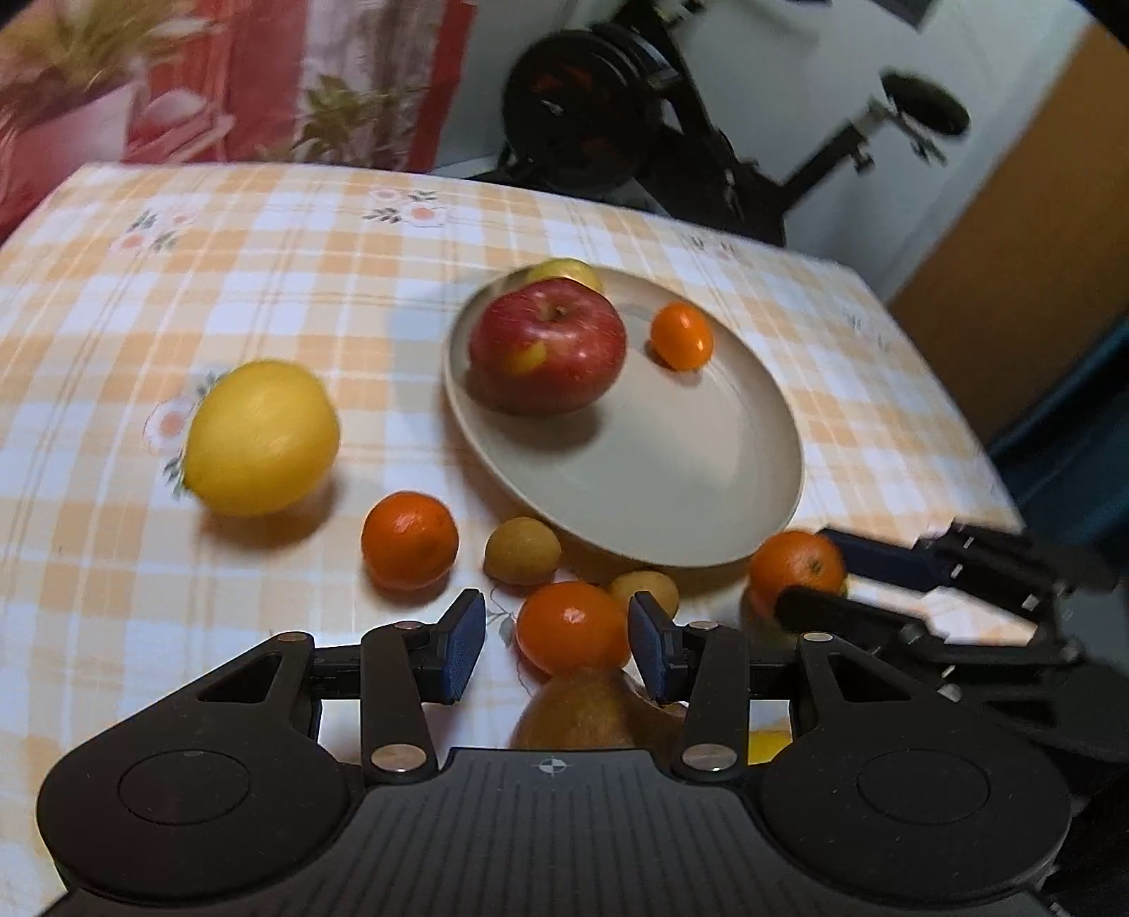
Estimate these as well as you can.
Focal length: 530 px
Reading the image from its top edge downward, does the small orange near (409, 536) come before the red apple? no
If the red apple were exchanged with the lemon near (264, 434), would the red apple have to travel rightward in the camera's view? no
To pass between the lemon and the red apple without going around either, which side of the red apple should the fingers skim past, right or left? left
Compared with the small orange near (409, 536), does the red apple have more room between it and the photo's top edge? no
